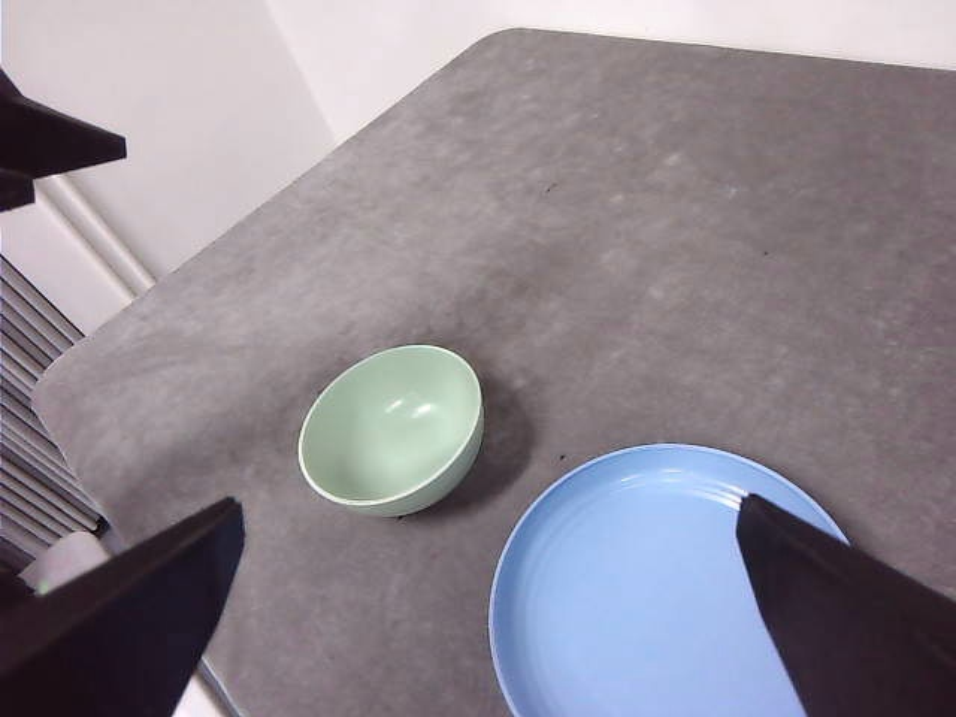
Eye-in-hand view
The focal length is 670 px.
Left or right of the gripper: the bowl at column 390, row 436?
left
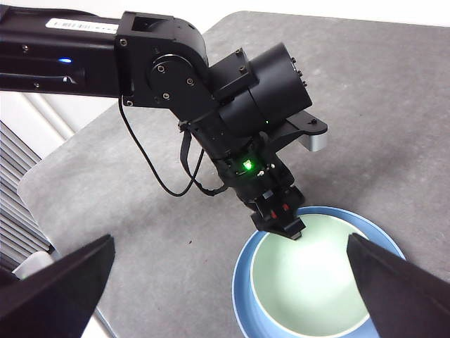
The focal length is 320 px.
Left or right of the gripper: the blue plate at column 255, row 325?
right
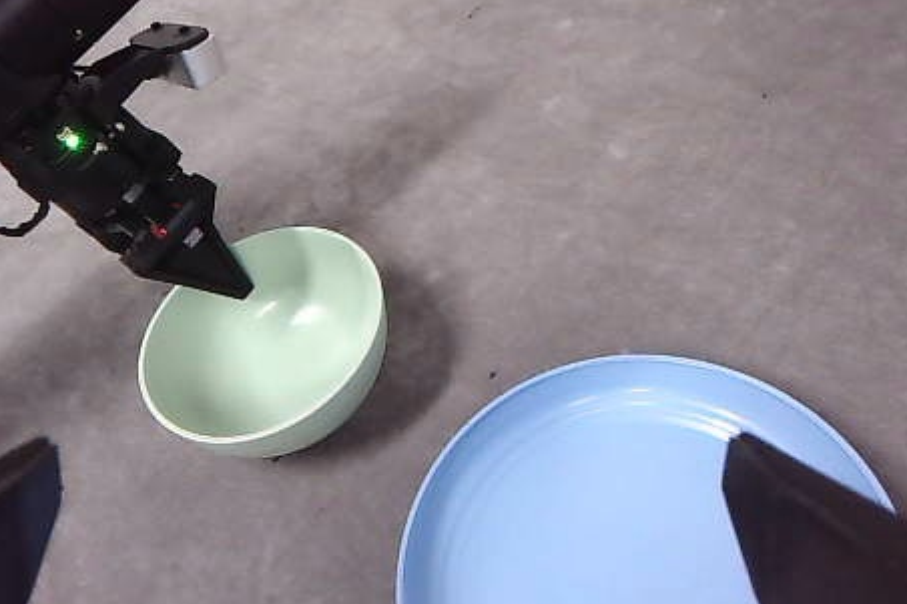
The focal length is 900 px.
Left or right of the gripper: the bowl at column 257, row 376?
left
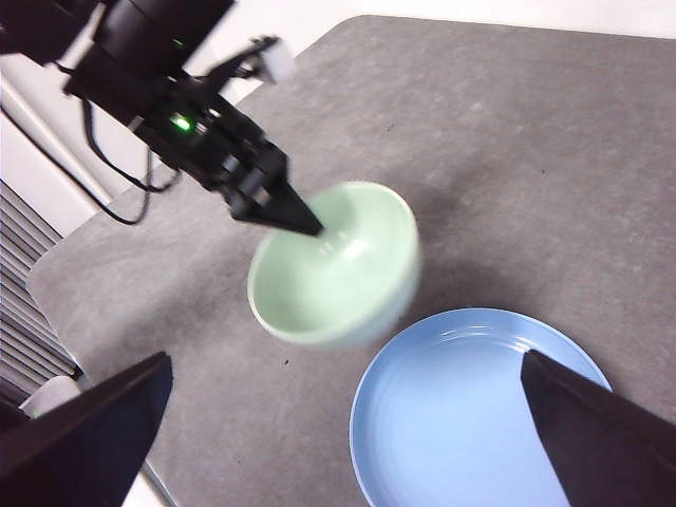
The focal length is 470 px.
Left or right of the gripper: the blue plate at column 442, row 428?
right
